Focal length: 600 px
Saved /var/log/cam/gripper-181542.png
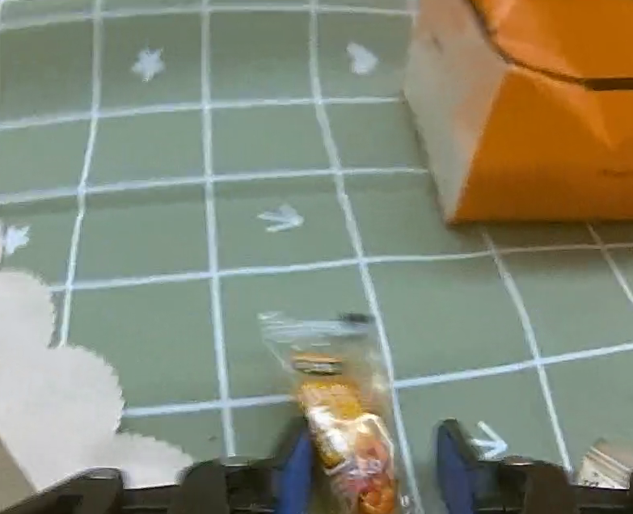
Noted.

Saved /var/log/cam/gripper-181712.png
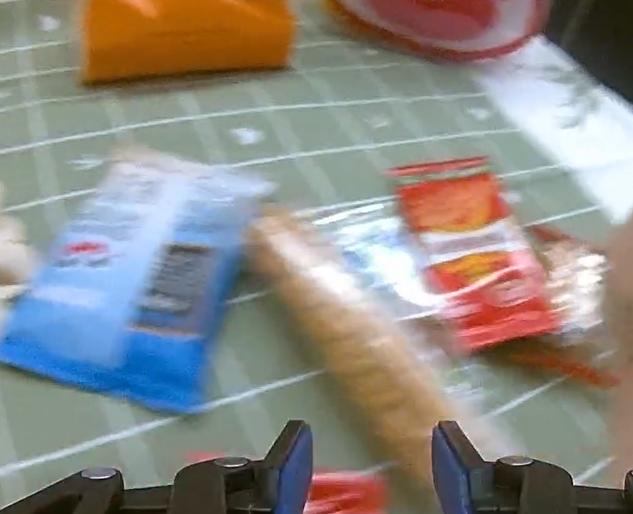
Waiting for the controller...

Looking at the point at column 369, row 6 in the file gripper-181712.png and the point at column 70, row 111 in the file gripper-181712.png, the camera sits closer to the point at column 70, row 111 in the file gripper-181712.png.
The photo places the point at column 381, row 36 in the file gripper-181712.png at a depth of 49.9 cm.
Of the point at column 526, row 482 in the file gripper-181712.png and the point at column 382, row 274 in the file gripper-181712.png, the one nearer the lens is the point at column 526, row 482 in the file gripper-181712.png.
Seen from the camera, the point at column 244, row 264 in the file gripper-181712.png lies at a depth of 29.1 cm.
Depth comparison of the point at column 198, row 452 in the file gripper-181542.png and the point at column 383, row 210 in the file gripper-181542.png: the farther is the point at column 383, row 210 in the file gripper-181542.png.
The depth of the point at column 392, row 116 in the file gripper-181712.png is 42.0 cm.
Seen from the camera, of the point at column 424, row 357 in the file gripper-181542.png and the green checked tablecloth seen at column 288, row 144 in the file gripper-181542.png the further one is the green checked tablecloth seen at column 288, row 144 in the file gripper-181542.png.
